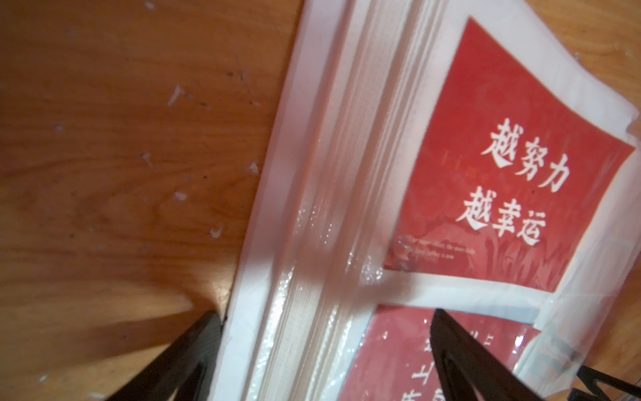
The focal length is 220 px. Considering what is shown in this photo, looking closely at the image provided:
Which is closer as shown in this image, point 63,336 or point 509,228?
point 63,336

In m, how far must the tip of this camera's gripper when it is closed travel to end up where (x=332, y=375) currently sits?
0.04

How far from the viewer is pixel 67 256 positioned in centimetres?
7.1

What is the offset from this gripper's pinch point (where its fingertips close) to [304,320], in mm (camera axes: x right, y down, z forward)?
(-8, 4, 10)

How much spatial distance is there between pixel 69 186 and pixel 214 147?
0.138 feet

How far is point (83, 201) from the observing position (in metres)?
0.07

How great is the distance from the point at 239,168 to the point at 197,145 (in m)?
0.01

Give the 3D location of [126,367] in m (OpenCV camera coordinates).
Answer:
(-0.074, 0.061, 0.085)

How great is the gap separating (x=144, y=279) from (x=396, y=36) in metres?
0.12

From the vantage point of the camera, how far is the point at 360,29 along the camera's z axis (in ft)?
0.28

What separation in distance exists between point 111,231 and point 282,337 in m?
0.08

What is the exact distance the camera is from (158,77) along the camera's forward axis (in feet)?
0.22

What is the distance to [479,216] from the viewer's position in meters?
0.11

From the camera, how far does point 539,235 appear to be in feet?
0.43

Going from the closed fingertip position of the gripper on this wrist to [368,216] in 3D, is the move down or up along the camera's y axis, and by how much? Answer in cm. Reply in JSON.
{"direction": "up", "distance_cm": 4.2}

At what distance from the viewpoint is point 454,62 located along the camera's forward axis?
8.9 cm

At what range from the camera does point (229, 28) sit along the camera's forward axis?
0.07 metres

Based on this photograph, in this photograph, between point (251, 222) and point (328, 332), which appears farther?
point (328, 332)

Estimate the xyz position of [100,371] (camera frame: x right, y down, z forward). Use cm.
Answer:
(-8.1, 6.0, 8.2)

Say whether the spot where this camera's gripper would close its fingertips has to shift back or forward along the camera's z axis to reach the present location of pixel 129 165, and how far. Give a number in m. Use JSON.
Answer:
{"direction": "back", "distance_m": 0.025}

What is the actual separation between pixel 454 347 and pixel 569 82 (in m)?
0.14

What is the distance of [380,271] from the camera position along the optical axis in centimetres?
11.2

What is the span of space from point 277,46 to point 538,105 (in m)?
0.12

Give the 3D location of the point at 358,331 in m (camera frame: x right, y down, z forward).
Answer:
(0.019, 0.066, 0.117)
